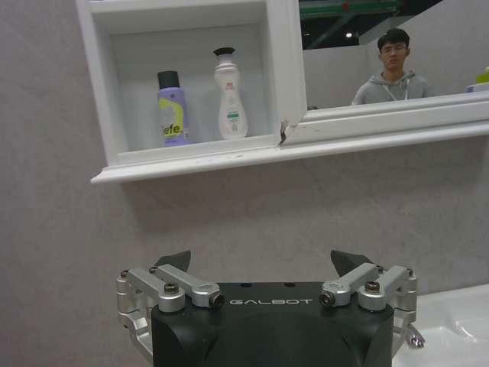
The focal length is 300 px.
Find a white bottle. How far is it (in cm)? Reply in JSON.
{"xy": [231, 95], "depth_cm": 18.7}
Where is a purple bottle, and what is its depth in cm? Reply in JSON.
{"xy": [174, 108], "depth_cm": 18.5}
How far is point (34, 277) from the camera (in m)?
0.214
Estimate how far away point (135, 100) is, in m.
0.201
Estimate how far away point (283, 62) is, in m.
0.175
